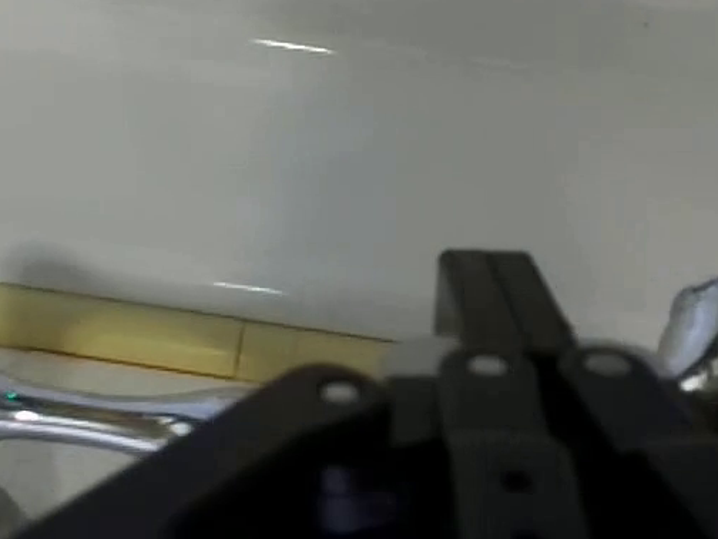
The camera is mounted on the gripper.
i need the depth for point [108, 388]
(Unit: cm) Reply in plain English. 45.3cm, roughly.
What's the range from the camera to point [248, 197]? (Unit: cm) Reply in plain English. About 50.2cm from the camera.
Estimate, in the real 3D scene, the distance from point [197, 134] to point [272, 111]. (Unit: cm) Reply in plain English. Around 4.5cm.
